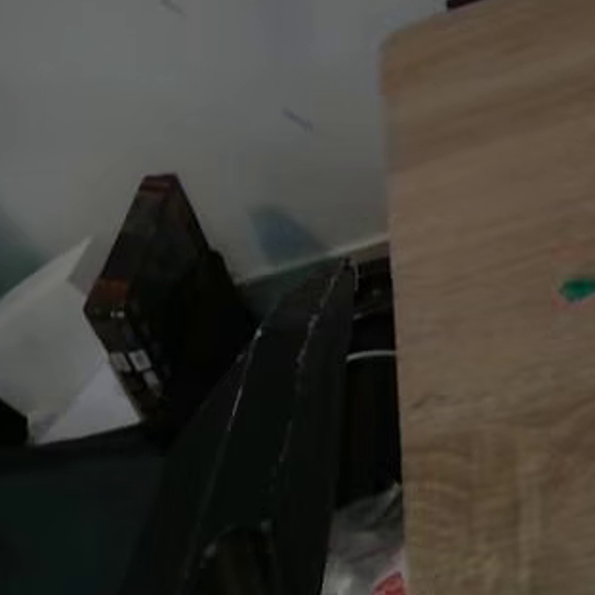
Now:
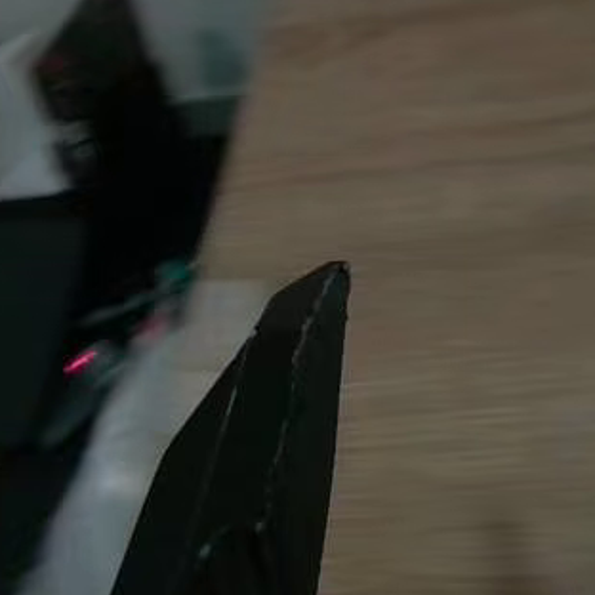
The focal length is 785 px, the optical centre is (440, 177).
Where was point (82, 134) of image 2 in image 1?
[147, 361]
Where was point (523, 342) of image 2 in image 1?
out of view
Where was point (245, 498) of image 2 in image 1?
on the gripper
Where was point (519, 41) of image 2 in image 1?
out of view
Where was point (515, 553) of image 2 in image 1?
out of view
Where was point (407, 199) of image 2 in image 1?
out of view
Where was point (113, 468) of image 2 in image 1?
out of view
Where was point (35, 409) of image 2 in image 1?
out of view
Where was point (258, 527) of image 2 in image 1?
on the gripper
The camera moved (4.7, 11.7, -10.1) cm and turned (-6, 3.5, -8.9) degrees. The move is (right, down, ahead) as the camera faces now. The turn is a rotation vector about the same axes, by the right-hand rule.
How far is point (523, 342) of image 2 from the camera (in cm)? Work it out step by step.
Same point in image 1: out of view, so can't triangulate
Depth by eye ≈ 21.7 cm
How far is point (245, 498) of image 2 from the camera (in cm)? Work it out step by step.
Same point in image 1: it moves with the camera, so can't triangulate
Depth by eye ≈ 6.7 cm
